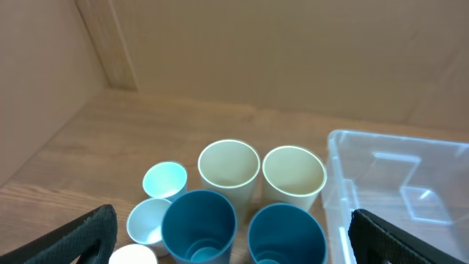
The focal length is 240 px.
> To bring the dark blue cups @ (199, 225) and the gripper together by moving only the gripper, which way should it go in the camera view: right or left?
Left
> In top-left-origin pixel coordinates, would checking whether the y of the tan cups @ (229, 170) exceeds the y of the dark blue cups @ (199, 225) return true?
No
